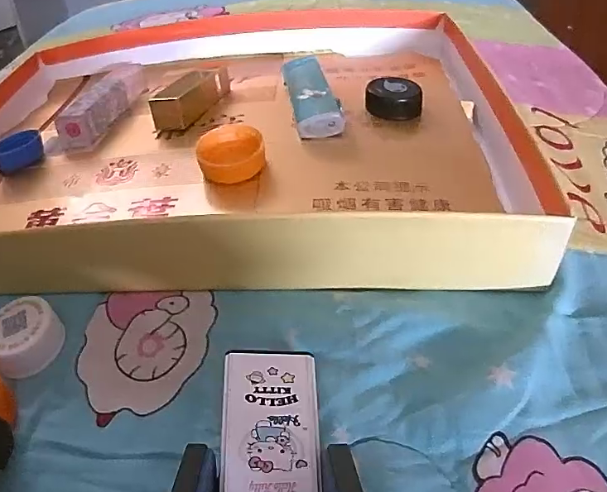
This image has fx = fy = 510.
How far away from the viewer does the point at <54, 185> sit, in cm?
23.6 cm

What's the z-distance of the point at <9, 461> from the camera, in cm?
12.9 cm

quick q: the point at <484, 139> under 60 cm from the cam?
Yes

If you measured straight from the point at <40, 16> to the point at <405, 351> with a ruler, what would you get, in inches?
81.4 in

